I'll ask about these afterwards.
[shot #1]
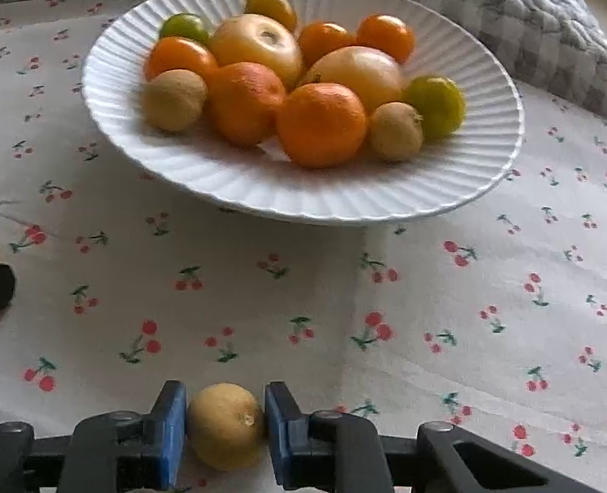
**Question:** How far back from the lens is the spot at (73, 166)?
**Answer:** I'd say 9.0 inches.

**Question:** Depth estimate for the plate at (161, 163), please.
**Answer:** Estimated at 7.0 inches.

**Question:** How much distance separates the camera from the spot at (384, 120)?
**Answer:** It's about 8.2 inches away.

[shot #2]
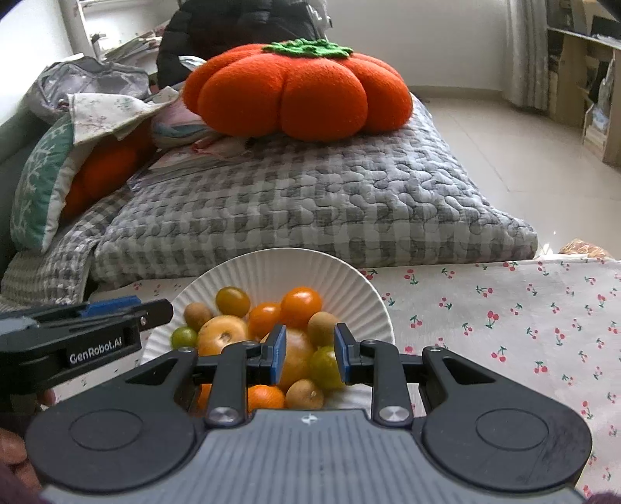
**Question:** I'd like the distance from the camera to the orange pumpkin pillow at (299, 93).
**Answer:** It's 12.0 inches away.

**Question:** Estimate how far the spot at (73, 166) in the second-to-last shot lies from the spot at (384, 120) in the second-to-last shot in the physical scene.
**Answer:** Around 5.9 inches, point to point.

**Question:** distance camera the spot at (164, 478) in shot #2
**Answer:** Roughly 1.4 inches from the viewpoint.

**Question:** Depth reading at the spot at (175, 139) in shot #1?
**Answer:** Looks like 8.1 inches.

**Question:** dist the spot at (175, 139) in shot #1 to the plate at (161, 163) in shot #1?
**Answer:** Close to 1.2 inches.

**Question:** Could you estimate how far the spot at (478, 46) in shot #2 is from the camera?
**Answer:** Around 53.1 inches.

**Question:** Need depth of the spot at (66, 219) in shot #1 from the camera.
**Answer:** It's 8.3 inches away.

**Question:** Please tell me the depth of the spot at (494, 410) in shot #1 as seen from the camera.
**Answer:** Roughly 7.2 inches from the viewpoint.

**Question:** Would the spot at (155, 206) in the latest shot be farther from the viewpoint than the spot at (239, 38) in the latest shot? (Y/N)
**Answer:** N

